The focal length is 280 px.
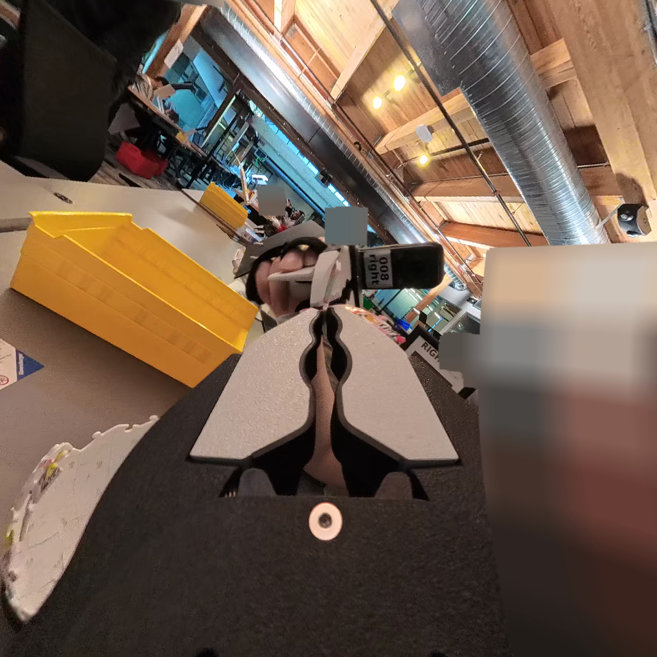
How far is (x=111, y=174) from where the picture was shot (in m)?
3.160

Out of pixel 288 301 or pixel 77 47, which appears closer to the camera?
pixel 288 301

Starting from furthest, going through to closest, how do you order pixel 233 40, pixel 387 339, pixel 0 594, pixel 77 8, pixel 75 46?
pixel 233 40 → pixel 77 8 → pixel 75 46 → pixel 0 594 → pixel 387 339

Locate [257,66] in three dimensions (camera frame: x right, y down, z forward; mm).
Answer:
(-1264, -4685, 4930)

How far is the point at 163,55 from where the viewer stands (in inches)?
176.59

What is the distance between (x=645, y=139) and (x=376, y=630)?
303.9 centimetres

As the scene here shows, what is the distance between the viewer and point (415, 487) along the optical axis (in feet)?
0.197

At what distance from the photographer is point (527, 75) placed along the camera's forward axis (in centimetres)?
187.4

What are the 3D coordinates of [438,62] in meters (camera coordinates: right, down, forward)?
(0.822, -1.984, 2.053)

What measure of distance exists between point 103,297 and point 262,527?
1.326 ft

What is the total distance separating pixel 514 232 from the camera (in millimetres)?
4816

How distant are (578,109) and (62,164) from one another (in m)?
3.850

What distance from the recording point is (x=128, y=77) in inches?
51.24

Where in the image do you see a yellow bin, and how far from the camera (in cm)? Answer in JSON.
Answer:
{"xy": [124, 284], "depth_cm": 33.6}

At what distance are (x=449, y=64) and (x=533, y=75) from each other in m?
0.578

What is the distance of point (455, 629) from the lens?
0.038 meters

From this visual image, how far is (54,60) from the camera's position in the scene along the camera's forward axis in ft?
2.789

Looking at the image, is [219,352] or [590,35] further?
[590,35]
